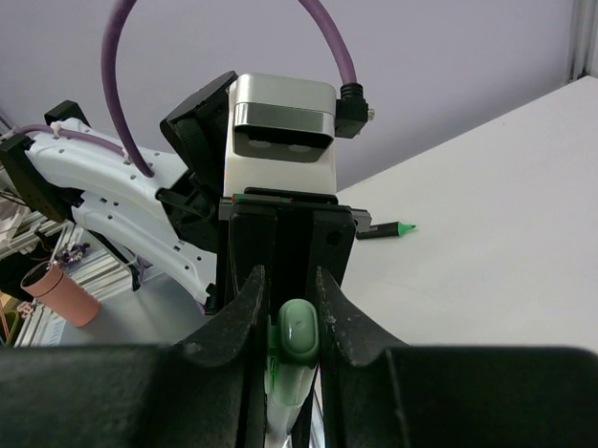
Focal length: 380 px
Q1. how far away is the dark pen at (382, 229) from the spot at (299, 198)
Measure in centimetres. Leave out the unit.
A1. 45.2

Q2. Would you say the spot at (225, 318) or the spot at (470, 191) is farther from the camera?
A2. spot at (470, 191)

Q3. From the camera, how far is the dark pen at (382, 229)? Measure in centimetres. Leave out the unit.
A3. 62.1

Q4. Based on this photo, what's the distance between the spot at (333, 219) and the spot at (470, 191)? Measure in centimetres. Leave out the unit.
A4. 52.9

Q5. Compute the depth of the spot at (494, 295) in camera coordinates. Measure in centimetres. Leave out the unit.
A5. 48.4

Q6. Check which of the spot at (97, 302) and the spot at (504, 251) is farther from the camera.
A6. spot at (97, 302)

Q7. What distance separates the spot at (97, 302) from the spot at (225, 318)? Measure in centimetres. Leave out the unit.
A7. 77.9

